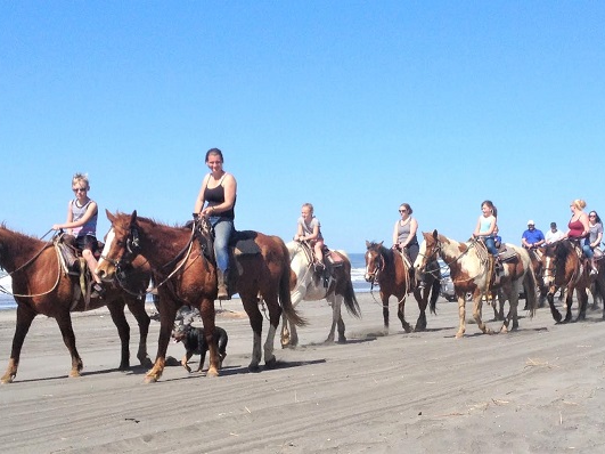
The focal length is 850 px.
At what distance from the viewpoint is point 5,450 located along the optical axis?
22.2 feet

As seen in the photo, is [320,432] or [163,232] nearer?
[320,432]

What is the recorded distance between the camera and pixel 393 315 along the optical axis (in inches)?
994

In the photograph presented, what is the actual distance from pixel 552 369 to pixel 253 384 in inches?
154

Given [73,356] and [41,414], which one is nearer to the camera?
[41,414]

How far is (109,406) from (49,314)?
2882 mm

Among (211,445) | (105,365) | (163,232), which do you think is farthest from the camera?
(105,365)

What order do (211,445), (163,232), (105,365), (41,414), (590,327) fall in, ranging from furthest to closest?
(590,327) → (105,365) → (163,232) → (41,414) → (211,445)

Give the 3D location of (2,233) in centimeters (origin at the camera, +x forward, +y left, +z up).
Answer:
(1082, 386, -8)

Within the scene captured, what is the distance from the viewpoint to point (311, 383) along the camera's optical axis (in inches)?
386

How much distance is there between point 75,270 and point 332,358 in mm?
4080

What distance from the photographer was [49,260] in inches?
434

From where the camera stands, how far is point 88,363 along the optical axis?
13.1 metres

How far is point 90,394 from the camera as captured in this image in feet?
30.6

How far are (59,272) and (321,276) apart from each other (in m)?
6.01

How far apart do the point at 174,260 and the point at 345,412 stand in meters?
3.35

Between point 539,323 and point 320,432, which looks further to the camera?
point 539,323

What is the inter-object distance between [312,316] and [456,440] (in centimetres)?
1826

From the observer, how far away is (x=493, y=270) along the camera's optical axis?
16937mm

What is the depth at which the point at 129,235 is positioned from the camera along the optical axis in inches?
393

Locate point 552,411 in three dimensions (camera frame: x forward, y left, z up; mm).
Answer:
(7894, -2313, -1706)

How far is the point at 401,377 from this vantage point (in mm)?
10354

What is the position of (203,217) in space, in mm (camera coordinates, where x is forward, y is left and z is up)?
(10766, 1264, 123)
